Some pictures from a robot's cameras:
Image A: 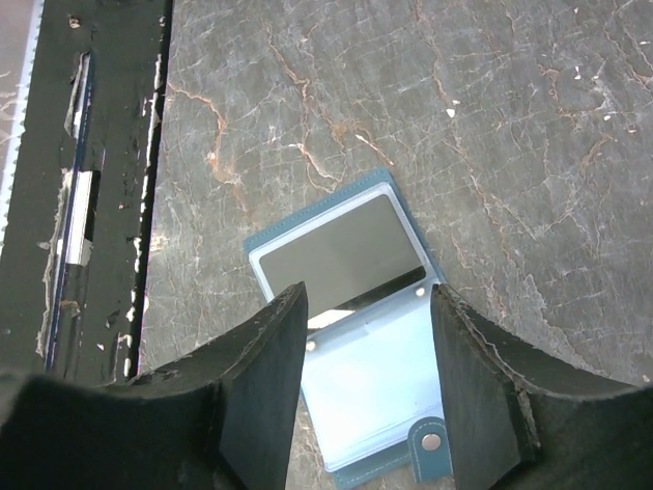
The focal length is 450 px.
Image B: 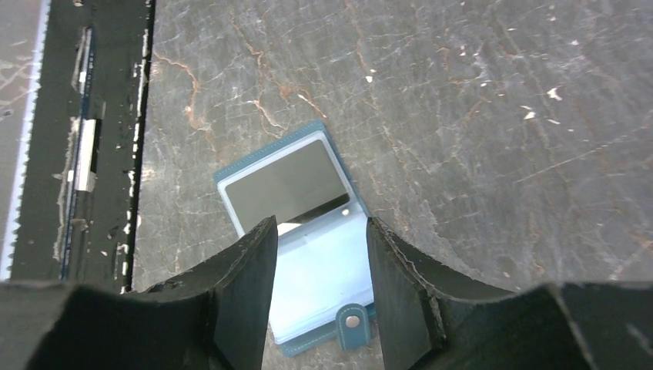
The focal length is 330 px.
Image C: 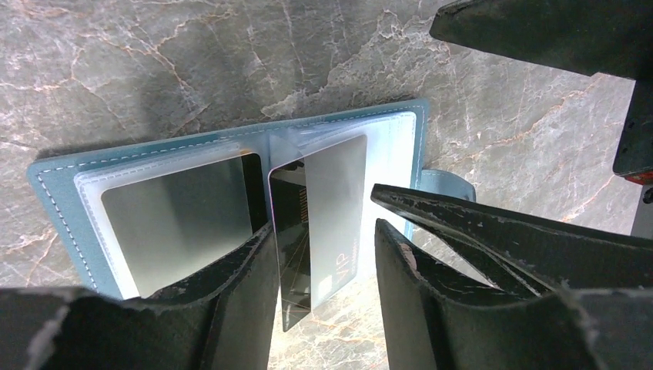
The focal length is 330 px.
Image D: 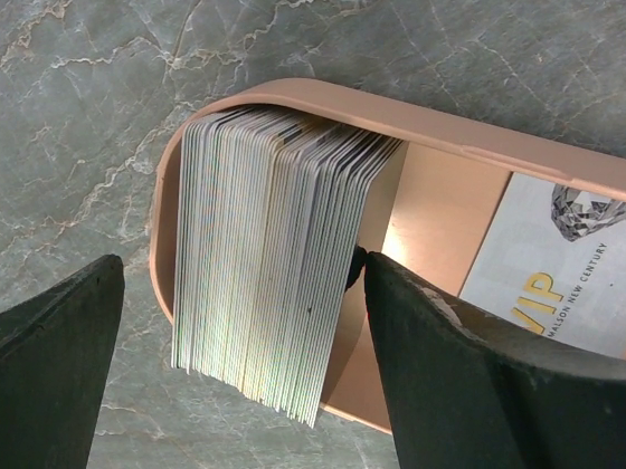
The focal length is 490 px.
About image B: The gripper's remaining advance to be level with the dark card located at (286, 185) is 8 centimeters.
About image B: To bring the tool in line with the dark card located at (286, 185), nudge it left.
